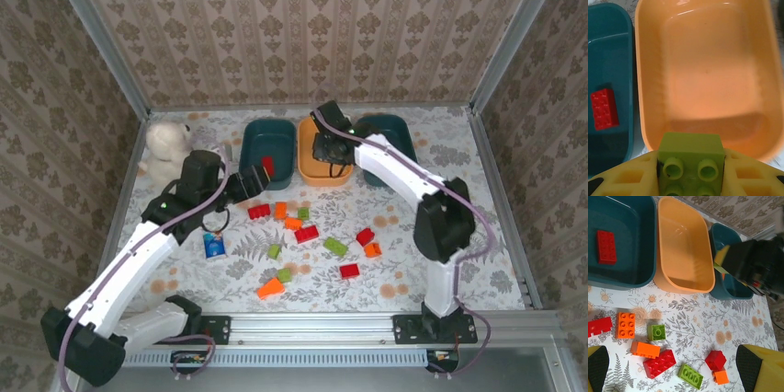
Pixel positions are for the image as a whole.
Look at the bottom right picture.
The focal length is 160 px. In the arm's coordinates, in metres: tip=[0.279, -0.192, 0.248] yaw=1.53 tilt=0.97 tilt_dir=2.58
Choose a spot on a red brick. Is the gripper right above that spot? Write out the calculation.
Red brick: at (606, 246)
Where the gripper would land: (593, 352)
Error right in the image ≈ -0.008 m, after correcting for the viewing angle (in raw pixels, the point is right of the landing spot)
Error up in the image ≈ 0.196 m
Image right, in the arm's axes = (cos(yaw), sin(yaw)) = (cos(1.53), sin(1.53)) = (0.041, 0.999)
Image up, in the arm's axes = (-sin(yaw), cos(yaw)) = (-0.999, 0.041)
Move = error right × image right + error up × image up = -0.008 × (0.041, 0.999) + 0.196 × (-0.999, 0.041) = (-0.196, 0.000) m
New position = tip + move = (0.279, -0.192) + (-0.196, 0.000) = (0.083, -0.192) m
Length of the move = √((-0.196)² + 0.000²) = 0.196 m
Lined up (within 0.02 m)? 0.196 ≥ 0.02, so no
